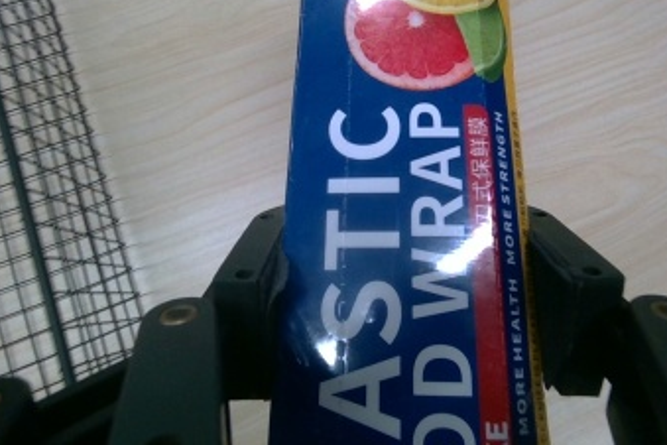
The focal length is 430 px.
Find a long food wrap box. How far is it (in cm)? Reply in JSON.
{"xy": [408, 361], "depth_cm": 7.5}
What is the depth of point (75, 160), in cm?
22.4
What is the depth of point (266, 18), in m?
0.247
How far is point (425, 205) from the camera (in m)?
0.084
